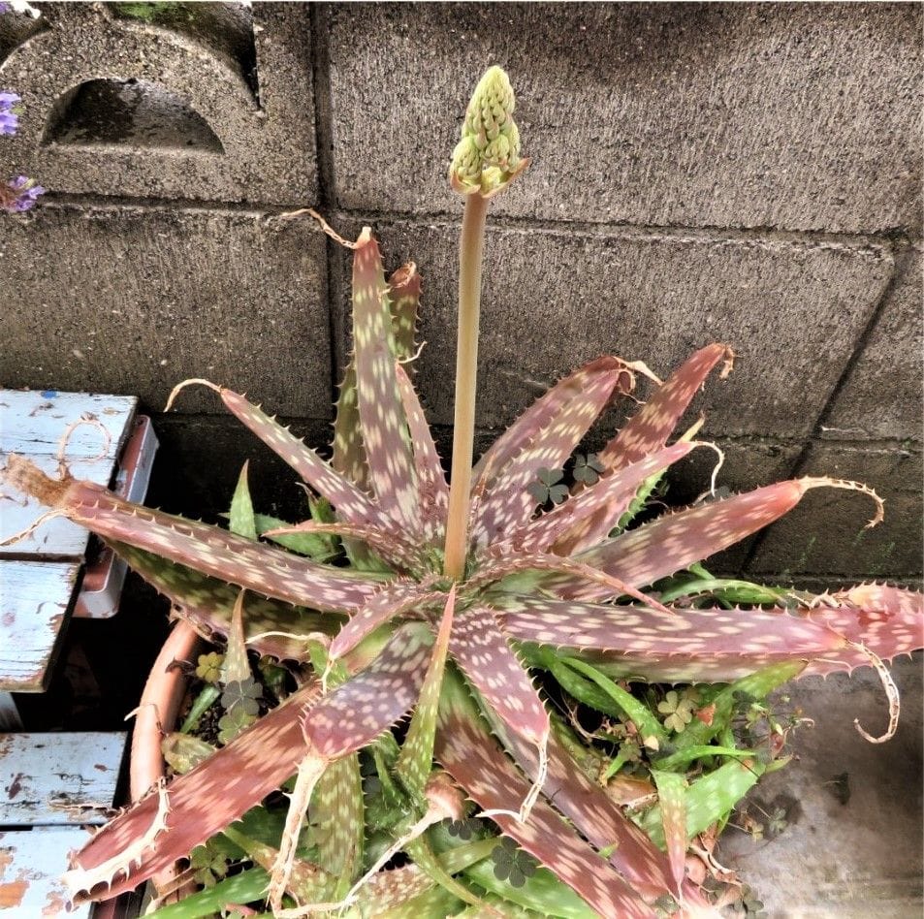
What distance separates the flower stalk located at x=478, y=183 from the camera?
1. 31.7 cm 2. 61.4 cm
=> 2. 61.4 cm
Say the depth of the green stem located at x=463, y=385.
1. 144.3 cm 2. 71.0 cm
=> 2. 71.0 cm
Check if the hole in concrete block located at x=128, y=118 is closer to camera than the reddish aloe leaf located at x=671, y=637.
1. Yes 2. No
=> 2. No
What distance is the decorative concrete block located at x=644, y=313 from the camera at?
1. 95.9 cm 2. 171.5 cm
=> 1. 95.9 cm
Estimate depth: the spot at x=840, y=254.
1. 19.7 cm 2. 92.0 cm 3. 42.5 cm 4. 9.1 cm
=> 2. 92.0 cm
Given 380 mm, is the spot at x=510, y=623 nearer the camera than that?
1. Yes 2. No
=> 2. No
